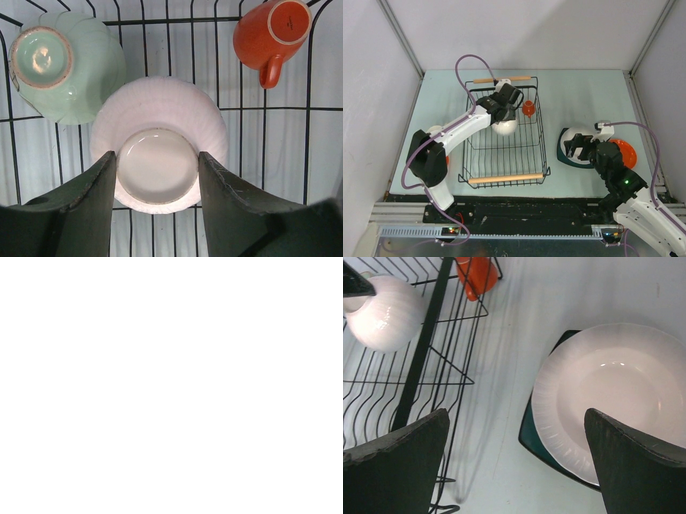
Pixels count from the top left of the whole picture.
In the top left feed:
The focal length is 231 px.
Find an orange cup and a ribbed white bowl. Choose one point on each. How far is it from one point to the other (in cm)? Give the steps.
Orange cup: pixel (266, 32), depth ≈ 19.5 cm
Ribbed white bowl: pixel (158, 107), depth ≈ 15.0 cm
Offset in the image plane ≈ 11.4 cm
Depth offset = 19.5 - 15.0 = 4.5 cm
Distance = √(offset in the image plane² + depth offset²) = √(11.4² + 4.5²) = 12.3 cm
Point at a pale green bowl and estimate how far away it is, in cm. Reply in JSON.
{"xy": [68, 69], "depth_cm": 19.1}
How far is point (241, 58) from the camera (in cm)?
24.5
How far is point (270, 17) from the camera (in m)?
0.192
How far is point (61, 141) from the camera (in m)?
0.286
